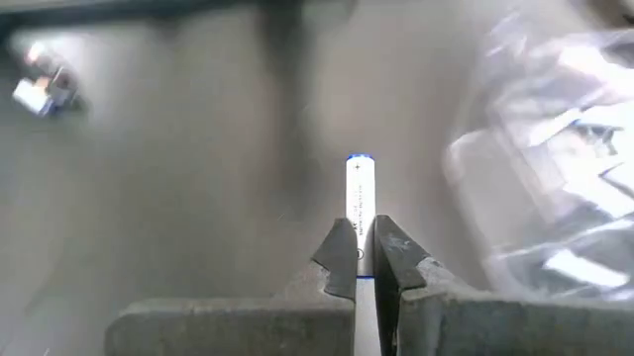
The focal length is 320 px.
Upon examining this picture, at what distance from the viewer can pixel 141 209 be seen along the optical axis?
249 mm

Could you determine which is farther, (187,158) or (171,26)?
(171,26)

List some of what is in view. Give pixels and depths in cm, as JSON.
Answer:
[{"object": "white battery", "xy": [358, 202], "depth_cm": 11.3}]

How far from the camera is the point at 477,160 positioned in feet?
0.884

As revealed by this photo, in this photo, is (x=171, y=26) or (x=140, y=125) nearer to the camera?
(x=140, y=125)

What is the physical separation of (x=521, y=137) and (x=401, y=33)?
0.168 m

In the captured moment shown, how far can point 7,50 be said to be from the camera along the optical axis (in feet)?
1.107

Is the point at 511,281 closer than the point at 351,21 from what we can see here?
Yes

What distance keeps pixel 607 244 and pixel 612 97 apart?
6.40 inches

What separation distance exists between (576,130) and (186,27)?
0.406m

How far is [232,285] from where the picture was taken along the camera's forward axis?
0.222m

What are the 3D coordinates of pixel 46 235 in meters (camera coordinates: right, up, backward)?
(-0.206, -0.042, -0.239)

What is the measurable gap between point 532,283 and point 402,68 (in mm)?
221

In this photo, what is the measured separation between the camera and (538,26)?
1.178ft

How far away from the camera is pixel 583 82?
31.6 cm

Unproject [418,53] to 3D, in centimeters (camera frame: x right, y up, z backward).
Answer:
(10.4, 13.3, -33.6)

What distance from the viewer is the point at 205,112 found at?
296mm

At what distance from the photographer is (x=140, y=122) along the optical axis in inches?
11.48
